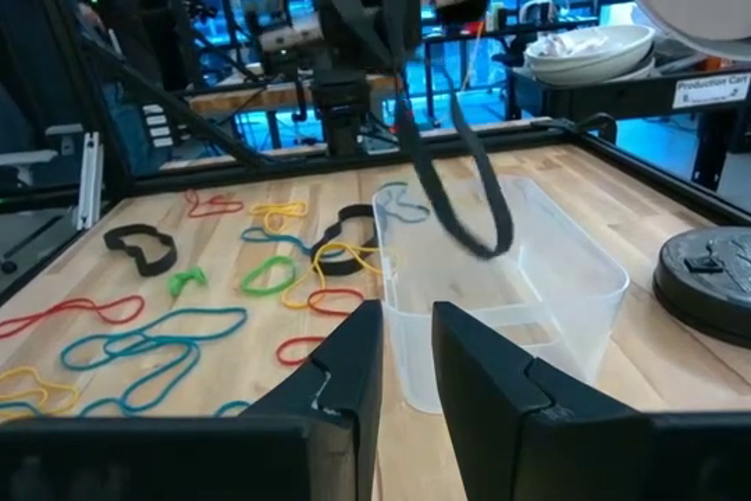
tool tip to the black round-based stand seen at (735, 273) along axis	7.9 in
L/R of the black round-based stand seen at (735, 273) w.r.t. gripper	Right
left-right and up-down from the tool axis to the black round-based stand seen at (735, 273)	Right by 9.8 in, then down by 2.9 in
